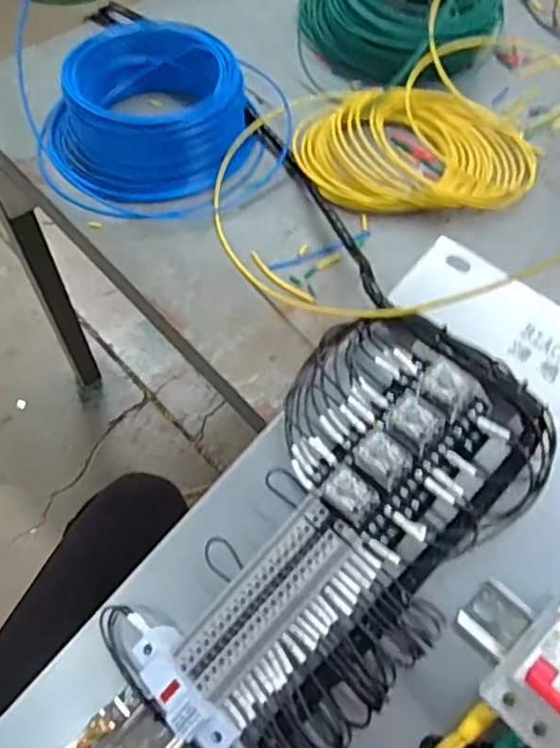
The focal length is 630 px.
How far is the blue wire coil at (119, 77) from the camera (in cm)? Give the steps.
Endpoints: (46, 120), (244, 119)
Physical span ≈ 19.7 cm
Apparent span = √((244 - 46)² + (120 - 119)²) = 198 px
Depth = focal length × physical span / apparent span = 630 × 19.7 / 198 = 62.7 cm
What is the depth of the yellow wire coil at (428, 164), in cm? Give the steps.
Endpoints: (294, 158), (537, 150)
Physical span ≈ 23.6 cm
Apparent span = √((537 - 294)² + (158 - 150)²) = 243 px
Depth = focal length × physical span / apparent span = 630 × 23.6 / 243 = 61.2 cm
